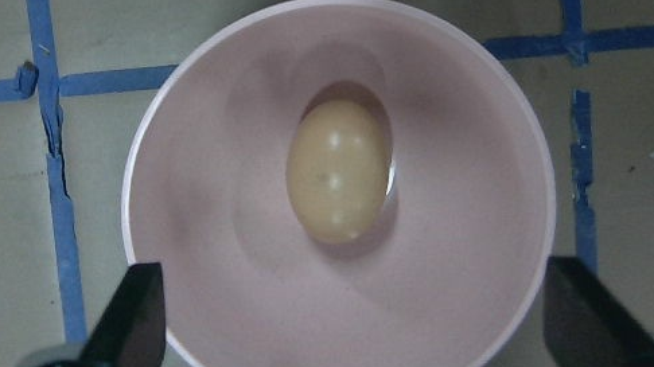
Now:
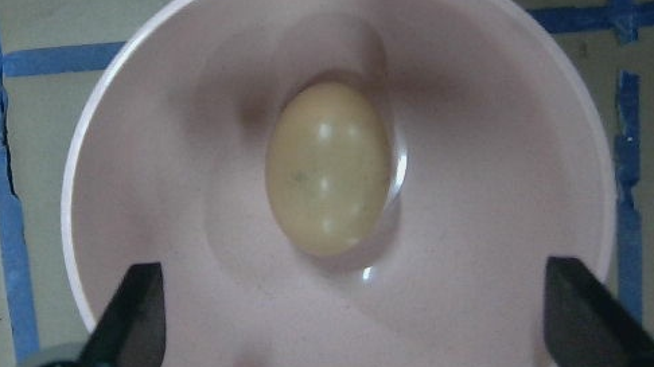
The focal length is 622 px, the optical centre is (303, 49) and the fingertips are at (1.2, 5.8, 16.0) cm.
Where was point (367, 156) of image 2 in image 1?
[369, 161]
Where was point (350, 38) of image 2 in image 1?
[354, 63]
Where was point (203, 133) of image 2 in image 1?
[233, 143]
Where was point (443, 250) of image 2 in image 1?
[427, 240]
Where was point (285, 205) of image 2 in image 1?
[302, 201]
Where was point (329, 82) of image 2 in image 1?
[338, 99]
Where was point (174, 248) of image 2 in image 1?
[205, 238]
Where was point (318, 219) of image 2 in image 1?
[328, 213]
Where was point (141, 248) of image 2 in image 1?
[180, 240]
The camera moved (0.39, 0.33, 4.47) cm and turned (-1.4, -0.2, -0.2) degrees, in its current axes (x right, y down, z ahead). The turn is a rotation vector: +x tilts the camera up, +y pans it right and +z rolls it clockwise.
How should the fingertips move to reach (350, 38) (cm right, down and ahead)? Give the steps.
Match in image 1: (354, 63)
Lens distortion: small
Corrected for the turn = (354, 63) rotated by (1.4, 0.2, 0.2) degrees = (356, 48)
Shift in y = 48 − 38 = 10 px
Pixels from centre = 48 − 49 = -1 px
Depth = (focal length × move down − pixels from centre × move ahead) / shift = (622 × 0.33 − (-1) × 4.47) / 10 = (205.26 − (-4.47)) / 10 = 209.73 / 10 = 21.0 cm
Right of the camera = (x − centre x) × depth / focal length = (350 − 303) × 21.0 / 622 = 1.6 cm
Down from the camera = (y − centre y) × depth / focal length = (38 − 49) × 21.0 / 622 = -0.4 cm
From the fingertips = (right, down, depth) − fingertips = (1.6, -0.4, 21.0) − (1.2, 5.8, 16.0) = (0.4, -6.2, 5.0) cm
Between the fingers? no
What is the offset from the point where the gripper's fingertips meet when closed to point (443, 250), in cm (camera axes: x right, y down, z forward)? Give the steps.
Match in image 1: (427, 240)
Lens distortion: small
Corrected for the turn = (427, 240) rotated by (1.4, 0.2, 0.2) degrees = (428, 224)
Shift in y = 224 − 250 = -26 px
Pixels from centre = 224 − 49 = 175 px
Depth = (focal length × move down − pixels from centre × move ahead) / shift = (622 × 0.33 − 175 × 4.47) / (-26) = (205.26 − 782.25) / (-26) = -576.99 / (-26) = 22.2 cm
Right of the camera = (x − centre x) × depth / focal length = (443 − 303) × 22.2 / 622 = 5.0 cm
Down from the camera = (y − centre y) × depth / focal length = (250 − 49) × 22.2 / 622 = 7.2 cm
From the fingertips = (right, down, depth) − fingertips = (5.0, 7.2, 22.2) − (1.2, 5.8, 16.0) = (3.8, 1.4, 6.2) cm
Between the fingers? no
